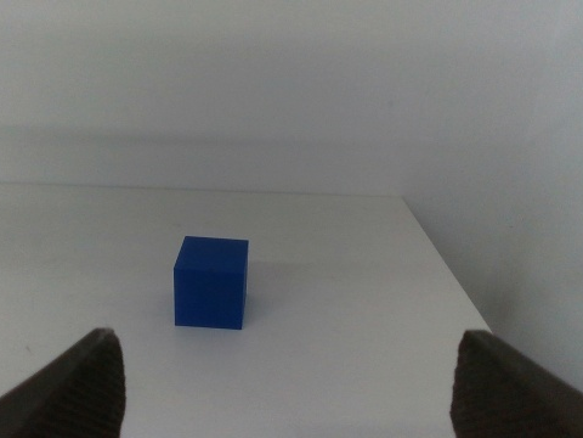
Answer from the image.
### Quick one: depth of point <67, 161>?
24.8 inches

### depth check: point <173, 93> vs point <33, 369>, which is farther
Point <173, 93>

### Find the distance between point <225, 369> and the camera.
14.8 inches

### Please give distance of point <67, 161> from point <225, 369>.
14.8 inches

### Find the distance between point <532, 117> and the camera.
25.9 inches

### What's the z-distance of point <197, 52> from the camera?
23.3 inches

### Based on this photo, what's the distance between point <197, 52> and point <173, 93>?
2.1 inches

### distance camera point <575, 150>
22.7 inches

